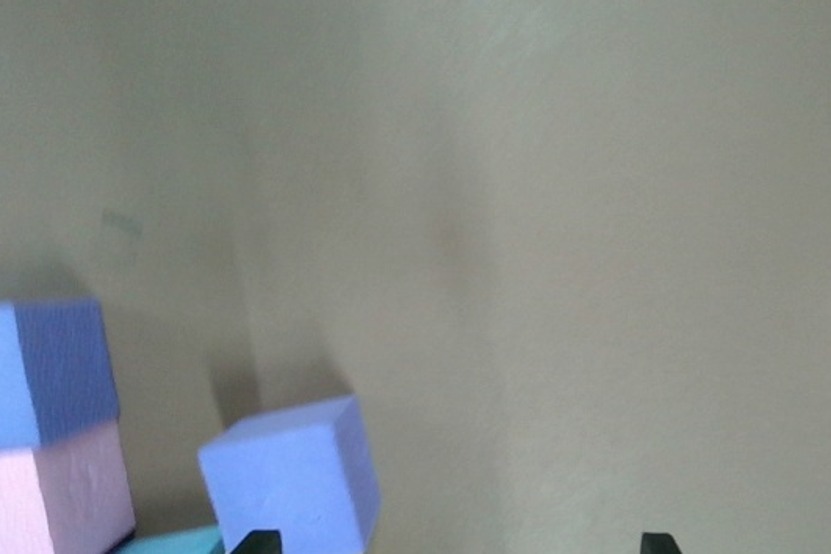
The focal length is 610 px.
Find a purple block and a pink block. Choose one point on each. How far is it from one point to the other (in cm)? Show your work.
Purple block: pixel (53, 387), depth ≈ 25.9 cm
Pink block: pixel (61, 495), depth ≈ 26.1 cm
Offset in the image plane ≈ 4.7 cm
Depth offset = 26.1 - 25.9 = 0.2 cm
Distance = √(offset in the image plane² + depth offset²) = √(4.7² + 0.2²) = 4.7 cm
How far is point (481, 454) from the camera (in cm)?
32.3
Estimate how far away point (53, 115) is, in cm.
28.8
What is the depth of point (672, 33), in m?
0.307
